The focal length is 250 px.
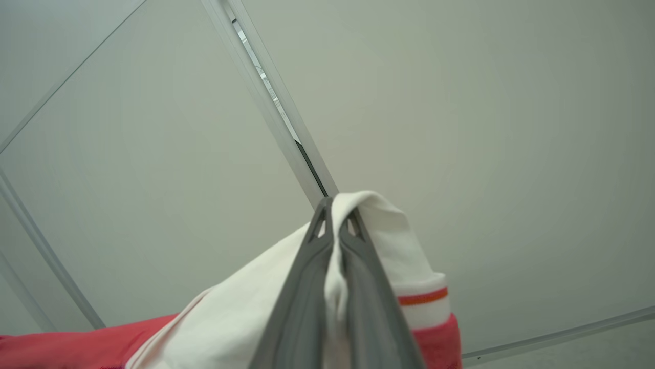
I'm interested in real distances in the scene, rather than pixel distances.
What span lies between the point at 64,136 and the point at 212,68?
54.0 centimetres

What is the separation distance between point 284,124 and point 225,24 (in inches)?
9.03

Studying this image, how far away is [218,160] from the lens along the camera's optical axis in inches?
24.20

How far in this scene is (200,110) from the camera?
57.8cm

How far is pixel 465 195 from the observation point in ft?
1.82

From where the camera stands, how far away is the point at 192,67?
0.56m

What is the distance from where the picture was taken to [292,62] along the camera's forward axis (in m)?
0.54

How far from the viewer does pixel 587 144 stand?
18.88 inches

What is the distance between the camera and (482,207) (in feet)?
1.82

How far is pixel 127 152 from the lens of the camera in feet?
2.20

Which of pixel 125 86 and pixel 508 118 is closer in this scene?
pixel 508 118

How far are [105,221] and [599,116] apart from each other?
4.125 ft

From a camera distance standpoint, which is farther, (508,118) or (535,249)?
(535,249)

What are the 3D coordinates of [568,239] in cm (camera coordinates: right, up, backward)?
(53.0, -12.2, -52.9)

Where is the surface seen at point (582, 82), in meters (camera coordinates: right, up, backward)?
(0.481, 0.187, -0.448)

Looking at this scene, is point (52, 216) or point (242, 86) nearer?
point (242, 86)

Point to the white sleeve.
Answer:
[394,246]

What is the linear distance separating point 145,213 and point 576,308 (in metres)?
1.12
